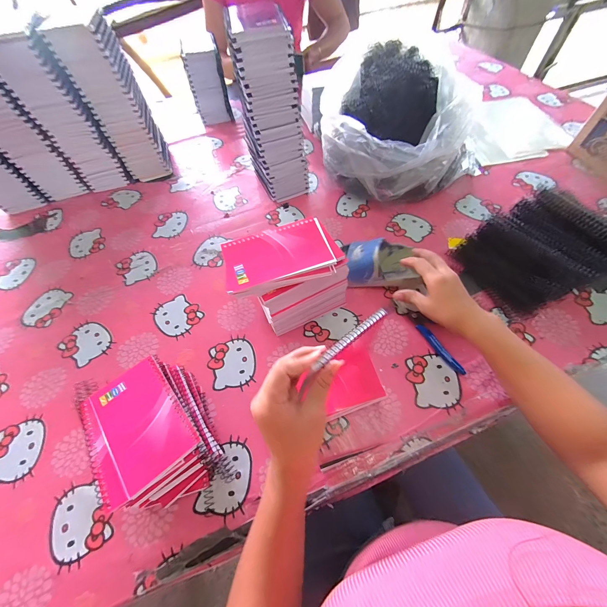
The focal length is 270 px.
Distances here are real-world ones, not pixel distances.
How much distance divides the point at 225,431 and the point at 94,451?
0.482ft

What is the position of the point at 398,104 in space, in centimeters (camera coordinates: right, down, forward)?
(17.4, -36.6, 50.5)

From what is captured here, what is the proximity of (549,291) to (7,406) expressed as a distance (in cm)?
84.4

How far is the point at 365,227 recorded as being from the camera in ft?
1.868

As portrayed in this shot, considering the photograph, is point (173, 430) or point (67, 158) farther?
point (67, 158)

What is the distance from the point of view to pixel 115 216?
2.080 feet

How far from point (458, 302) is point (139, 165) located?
76.7cm

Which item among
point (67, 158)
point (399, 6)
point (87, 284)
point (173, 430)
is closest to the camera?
point (173, 430)

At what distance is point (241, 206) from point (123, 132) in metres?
0.310

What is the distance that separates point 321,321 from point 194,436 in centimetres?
25.0

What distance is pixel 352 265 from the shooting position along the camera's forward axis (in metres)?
0.470

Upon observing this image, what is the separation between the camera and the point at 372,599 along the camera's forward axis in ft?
0.610

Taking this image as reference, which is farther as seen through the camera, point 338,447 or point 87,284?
point 87,284

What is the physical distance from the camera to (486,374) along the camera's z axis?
0.399 metres

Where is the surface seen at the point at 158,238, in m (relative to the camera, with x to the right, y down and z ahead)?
(-0.312, -0.139, 0.592)

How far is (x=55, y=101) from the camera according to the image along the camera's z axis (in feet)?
1.741

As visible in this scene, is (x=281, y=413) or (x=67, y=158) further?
(x=67, y=158)

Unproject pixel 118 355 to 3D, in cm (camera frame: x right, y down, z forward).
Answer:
(-30.6, 8.7, 45.6)

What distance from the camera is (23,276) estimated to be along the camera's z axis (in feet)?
1.831

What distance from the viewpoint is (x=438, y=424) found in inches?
14.66

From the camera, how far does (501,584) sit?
0.171 meters

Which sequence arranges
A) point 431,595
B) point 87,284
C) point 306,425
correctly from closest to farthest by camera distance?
point 431,595 < point 306,425 < point 87,284

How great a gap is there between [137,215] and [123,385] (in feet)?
1.490
